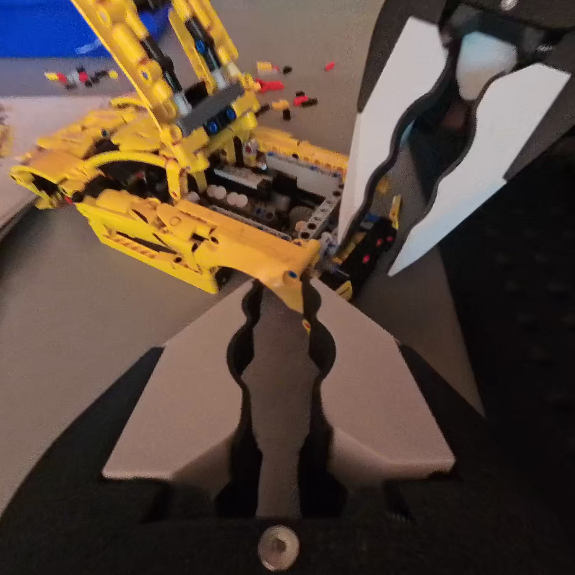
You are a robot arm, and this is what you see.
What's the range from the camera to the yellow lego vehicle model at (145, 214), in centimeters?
19.9 cm
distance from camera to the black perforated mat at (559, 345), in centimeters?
17.0 cm
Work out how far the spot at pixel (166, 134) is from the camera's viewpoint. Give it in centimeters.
17.2 cm
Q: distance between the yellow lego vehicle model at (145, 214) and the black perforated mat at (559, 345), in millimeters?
233 mm
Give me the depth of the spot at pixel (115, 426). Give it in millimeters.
70 mm
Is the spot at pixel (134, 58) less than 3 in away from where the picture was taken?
no
